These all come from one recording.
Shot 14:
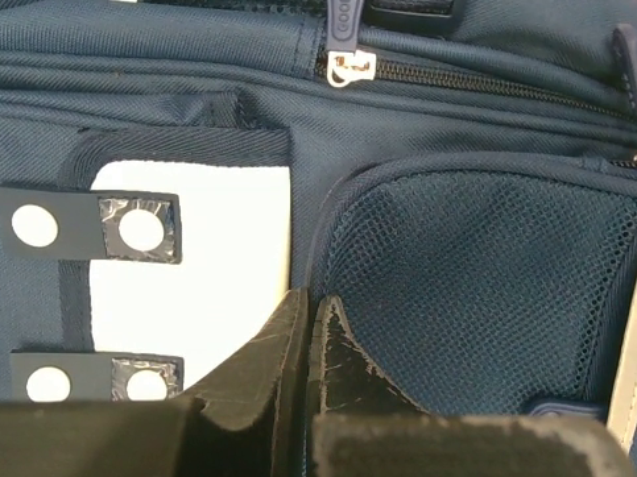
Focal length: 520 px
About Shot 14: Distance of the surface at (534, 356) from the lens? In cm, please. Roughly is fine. about 15 cm
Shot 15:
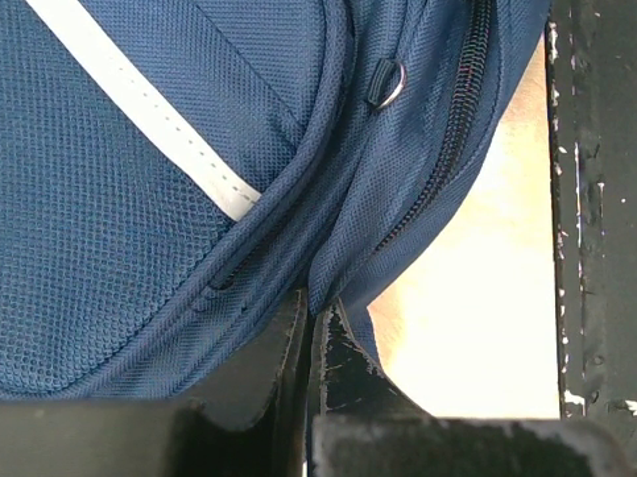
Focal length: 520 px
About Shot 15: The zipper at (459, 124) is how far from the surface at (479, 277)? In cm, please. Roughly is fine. about 12 cm
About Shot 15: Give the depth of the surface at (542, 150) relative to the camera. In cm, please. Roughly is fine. about 23 cm
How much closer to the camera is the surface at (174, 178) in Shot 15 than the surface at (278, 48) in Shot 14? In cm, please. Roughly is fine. 3 cm
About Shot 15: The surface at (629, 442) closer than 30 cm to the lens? yep
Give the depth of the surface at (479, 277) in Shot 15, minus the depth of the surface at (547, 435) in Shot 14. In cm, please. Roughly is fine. 21 cm
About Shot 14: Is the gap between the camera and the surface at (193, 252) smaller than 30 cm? yep
